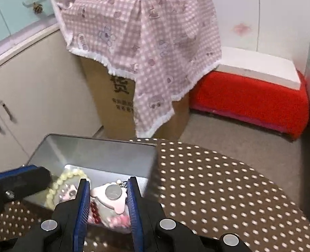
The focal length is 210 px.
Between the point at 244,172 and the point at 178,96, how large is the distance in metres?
0.719

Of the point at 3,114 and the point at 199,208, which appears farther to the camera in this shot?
the point at 3,114

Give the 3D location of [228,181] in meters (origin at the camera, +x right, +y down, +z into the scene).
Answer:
(0.095, 0.067, 0.241)

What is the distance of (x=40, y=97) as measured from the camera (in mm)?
819

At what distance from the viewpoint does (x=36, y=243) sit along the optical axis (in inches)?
2.22

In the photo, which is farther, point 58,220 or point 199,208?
point 199,208

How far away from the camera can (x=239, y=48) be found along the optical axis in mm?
1265

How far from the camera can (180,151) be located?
0.284 metres

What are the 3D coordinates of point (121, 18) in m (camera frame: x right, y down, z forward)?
(-0.098, -0.384, 0.662)

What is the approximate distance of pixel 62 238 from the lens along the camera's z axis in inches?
2.55

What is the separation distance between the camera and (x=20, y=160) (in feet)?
2.552

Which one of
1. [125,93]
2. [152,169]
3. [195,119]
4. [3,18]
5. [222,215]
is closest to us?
[152,169]

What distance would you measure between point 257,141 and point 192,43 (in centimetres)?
69.9

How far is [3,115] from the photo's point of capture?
66.1 cm

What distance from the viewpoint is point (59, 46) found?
843mm

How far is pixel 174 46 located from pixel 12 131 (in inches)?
30.42

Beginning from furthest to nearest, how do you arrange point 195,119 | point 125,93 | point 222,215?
point 195,119, point 125,93, point 222,215

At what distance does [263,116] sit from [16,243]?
1.297 meters

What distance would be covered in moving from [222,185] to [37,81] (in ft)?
2.789

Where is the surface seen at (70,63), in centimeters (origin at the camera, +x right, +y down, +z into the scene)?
(-40.4, -31.4, 93.1)

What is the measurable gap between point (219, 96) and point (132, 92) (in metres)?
0.540

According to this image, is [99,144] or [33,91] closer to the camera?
[99,144]

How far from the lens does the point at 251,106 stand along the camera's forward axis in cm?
112.8
